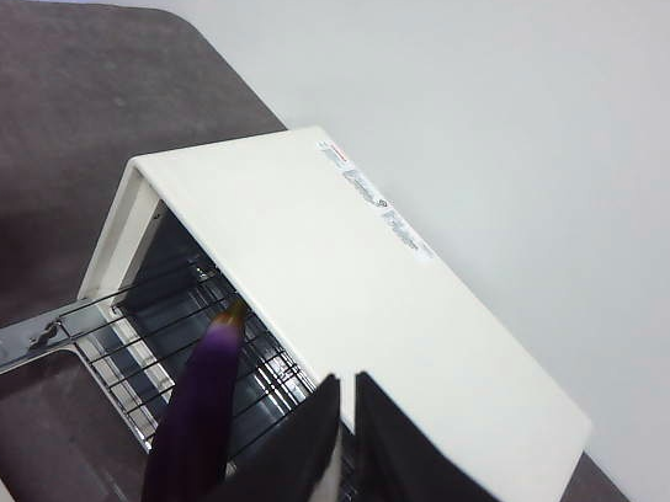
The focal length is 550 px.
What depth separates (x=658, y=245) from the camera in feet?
2.054

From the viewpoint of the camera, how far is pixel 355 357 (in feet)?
1.183

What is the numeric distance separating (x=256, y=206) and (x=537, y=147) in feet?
1.357

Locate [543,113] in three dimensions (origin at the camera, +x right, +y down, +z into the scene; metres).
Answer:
(0.248, -0.163, 0.659)

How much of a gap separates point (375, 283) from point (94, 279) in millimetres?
232

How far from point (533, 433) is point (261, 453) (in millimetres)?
367

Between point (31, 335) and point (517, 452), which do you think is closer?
point (517, 452)

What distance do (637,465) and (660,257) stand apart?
28.9 cm

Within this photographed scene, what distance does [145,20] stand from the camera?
2.886 feet

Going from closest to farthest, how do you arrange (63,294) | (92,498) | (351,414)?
(351,414) < (92,498) < (63,294)

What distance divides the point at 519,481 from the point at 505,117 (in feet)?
1.517

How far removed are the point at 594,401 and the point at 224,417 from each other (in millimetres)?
584

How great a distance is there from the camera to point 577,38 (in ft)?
2.016

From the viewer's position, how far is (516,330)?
762mm

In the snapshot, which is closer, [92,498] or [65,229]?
[92,498]

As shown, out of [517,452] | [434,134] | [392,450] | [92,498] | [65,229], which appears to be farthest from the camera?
[434,134]

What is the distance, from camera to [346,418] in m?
0.328

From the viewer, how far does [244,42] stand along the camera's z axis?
35.41 inches

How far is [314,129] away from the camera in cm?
52.2

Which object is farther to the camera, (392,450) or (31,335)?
(31,335)

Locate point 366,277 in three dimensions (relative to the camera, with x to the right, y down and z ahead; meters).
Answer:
(0.024, 0.020, 0.420)

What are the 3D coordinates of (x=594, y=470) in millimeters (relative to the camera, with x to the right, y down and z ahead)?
(346, 294, 737)

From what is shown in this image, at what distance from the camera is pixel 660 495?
71.1cm
